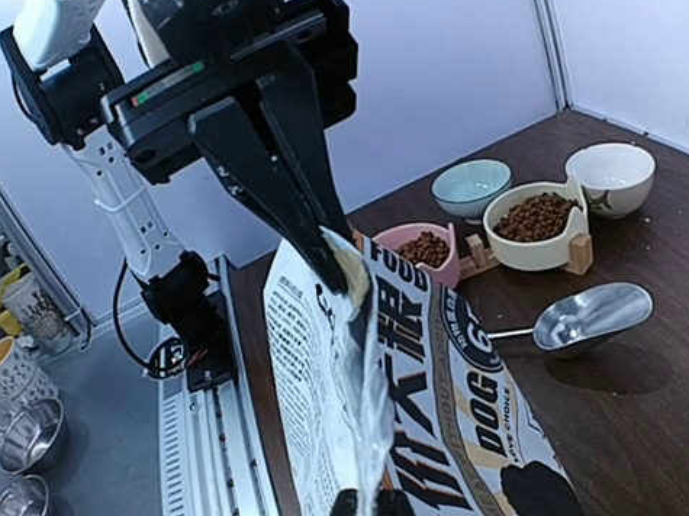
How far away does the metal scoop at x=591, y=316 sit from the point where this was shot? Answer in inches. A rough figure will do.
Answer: about 16 in
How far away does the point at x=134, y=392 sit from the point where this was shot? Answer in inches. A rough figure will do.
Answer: about 25 in
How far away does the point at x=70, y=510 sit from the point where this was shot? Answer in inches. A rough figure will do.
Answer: about 19 in
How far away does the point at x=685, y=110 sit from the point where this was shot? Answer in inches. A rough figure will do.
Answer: about 24 in
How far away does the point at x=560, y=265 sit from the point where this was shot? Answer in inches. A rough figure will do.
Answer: about 21 in
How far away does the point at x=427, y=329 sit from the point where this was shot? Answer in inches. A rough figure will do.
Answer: about 10 in
